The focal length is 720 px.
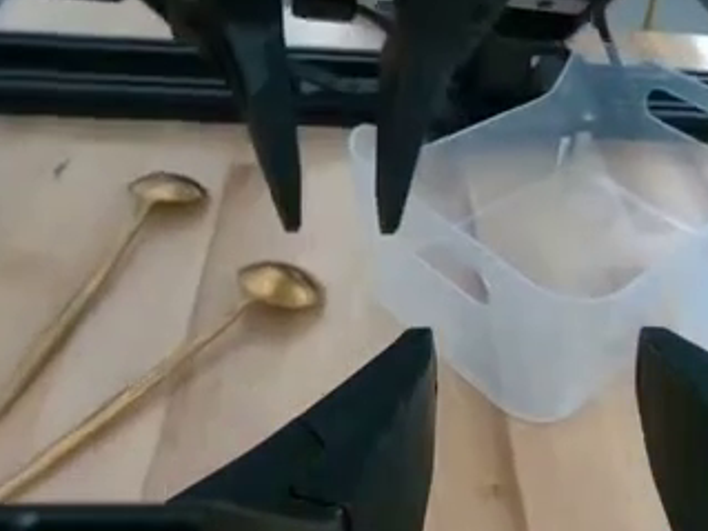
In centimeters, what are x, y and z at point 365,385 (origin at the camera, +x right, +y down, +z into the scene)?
(0.2, 1.4, 8.4)

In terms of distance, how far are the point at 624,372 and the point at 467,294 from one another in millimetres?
92

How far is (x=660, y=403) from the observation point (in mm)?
92

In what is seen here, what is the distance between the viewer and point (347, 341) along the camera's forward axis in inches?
13.03

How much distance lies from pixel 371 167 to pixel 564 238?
0.14 meters

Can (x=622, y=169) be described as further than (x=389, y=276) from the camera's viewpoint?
Yes

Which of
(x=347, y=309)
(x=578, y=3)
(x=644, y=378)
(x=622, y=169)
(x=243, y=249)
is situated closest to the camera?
(x=644, y=378)

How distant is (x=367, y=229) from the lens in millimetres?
321

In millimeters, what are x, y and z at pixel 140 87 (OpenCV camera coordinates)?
(-127, -109, 462)

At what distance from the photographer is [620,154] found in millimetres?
437

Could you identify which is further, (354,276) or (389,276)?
(354,276)

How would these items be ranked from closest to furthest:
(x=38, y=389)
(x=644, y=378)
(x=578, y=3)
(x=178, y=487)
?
(x=644, y=378) < (x=578, y=3) < (x=178, y=487) < (x=38, y=389)

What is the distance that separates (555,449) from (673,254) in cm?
9.2

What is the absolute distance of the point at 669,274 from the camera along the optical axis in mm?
265

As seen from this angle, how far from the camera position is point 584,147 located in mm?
435

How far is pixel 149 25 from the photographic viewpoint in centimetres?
55.0

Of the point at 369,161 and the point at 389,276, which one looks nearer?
the point at 369,161

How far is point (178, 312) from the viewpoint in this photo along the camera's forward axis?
1.132 ft

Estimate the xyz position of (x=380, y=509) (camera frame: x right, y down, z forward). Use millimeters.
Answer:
(3, 23, 69)

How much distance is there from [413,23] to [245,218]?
0.21 meters

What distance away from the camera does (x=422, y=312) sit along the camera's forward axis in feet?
1.04

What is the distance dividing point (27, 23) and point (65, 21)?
0.02 m

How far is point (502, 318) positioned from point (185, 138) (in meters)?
0.26
